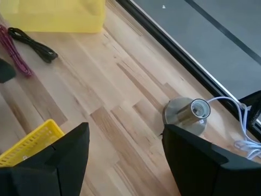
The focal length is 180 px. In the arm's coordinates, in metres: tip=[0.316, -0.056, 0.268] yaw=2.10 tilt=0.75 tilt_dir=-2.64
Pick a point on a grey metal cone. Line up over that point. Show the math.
Grey metal cone: at (187, 111)
Where the gripper would land: (113, 159)
Gap right in the image ~ 0.152 m
Gap up in the image ~ 0.091 m
Image right, in the arm's axes = (cos(yaw), sin(yaw)) = (cos(2.10), sin(2.10)) = (-0.505, 0.863)
Image up, in the arm's axes = (-sin(yaw), cos(yaw)) = (-0.863, -0.505)
Move = gap right * image right + gap up * image up = 0.152 * (-0.505, 0.863) + 0.091 * (-0.863, -0.505) = (-0.155, 0.085) m
Target = tip + move = (0.316, -0.056) + (-0.155, 0.085) = (0.161, 0.029) m
Distance to move = sqrt((-0.155)**2 + 0.085**2) = 0.177 m
Already lined up (within 0.02 m)? 0.177 >= 0.02, so no
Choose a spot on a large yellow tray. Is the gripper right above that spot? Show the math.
Large yellow tray: at (51, 13)
Where the gripper would land: (113, 159)
Gap right in the image ~ -0.154 m
Gap up in the image ~ 0.335 m
Image right, in the arm's axes = (cos(yaw), sin(yaw)) = (cos(2.10), sin(2.10)) = (-0.505, 0.863)
Image up, in the arm's axes = (-sin(yaw), cos(yaw)) = (-0.863, -0.505)
Move = gap right * image right + gap up * image up = -0.154 * (-0.505, 0.863) + 0.335 * (-0.863, -0.505) = (-0.211, -0.302) m
Target = tip + move = (0.316, -0.056) + (-0.211, -0.302) = (0.105, -0.358) m
Distance to move = sqrt((-0.211)**2 + (-0.302)**2) = 0.368 m
Lined up (within 0.02 m)? 0.368 >= 0.02, so no
